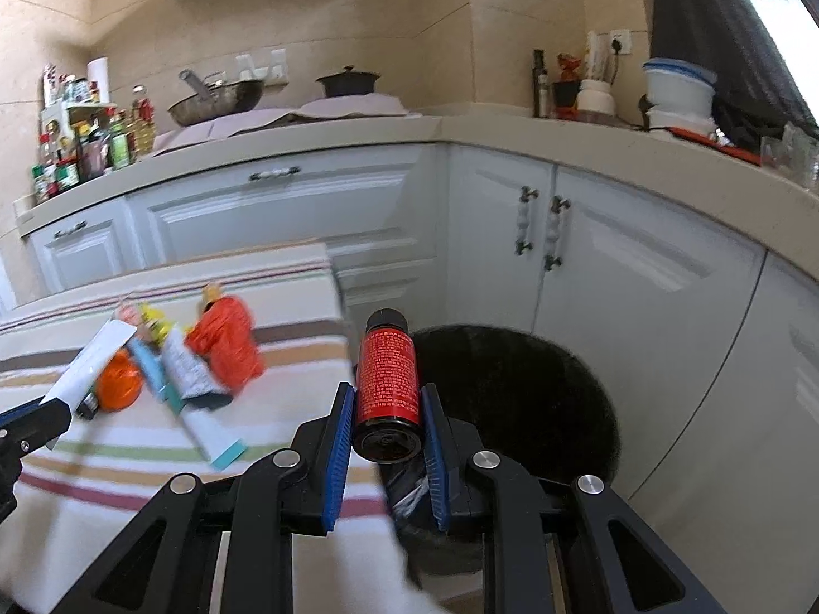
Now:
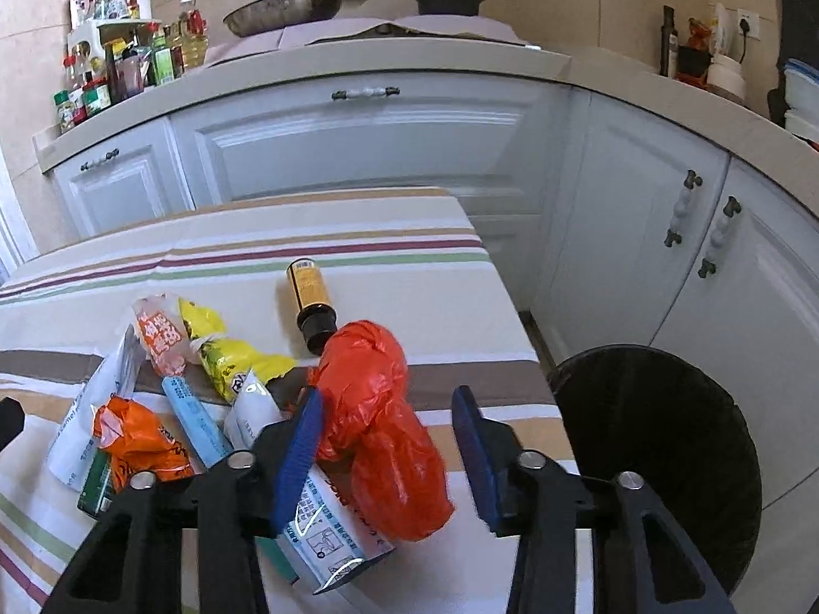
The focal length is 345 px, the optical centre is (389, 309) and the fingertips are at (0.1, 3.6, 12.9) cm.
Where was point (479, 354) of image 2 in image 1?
[305, 318]
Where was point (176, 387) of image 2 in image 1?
[139, 343]
